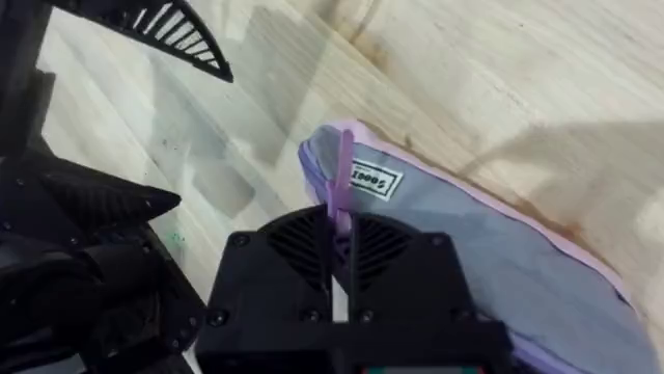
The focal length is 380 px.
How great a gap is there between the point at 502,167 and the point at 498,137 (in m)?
0.020

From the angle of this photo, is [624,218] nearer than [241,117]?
Yes

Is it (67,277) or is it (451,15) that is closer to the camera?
(451,15)

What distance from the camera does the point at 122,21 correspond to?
215 millimetres

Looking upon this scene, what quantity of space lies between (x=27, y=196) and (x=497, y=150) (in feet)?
0.953

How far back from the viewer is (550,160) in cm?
23.4

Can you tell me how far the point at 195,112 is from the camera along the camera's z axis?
37.7cm

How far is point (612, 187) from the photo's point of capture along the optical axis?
0.220m

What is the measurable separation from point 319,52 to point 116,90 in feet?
0.888

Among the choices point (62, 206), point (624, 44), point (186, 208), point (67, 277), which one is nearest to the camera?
point (624, 44)

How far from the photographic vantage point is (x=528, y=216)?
242 mm

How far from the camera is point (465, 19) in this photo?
9.91 inches

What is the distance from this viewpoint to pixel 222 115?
360mm

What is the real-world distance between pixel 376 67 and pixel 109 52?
33.4 centimetres

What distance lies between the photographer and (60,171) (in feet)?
0.773

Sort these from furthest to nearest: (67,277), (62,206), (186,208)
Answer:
(186,208) → (67,277) → (62,206)

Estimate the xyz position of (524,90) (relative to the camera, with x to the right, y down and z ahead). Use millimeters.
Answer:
(118, -57, 238)

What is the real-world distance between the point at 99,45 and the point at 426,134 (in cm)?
40.4

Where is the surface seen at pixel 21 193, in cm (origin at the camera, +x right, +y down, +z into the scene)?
(-18.5, 0.7, 22.3)

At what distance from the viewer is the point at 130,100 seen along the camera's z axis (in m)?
0.423

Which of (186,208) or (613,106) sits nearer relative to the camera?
(613,106)

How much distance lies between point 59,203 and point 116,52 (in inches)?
10.49

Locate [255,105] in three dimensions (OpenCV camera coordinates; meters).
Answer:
(-0.072, -0.068, 0.340)
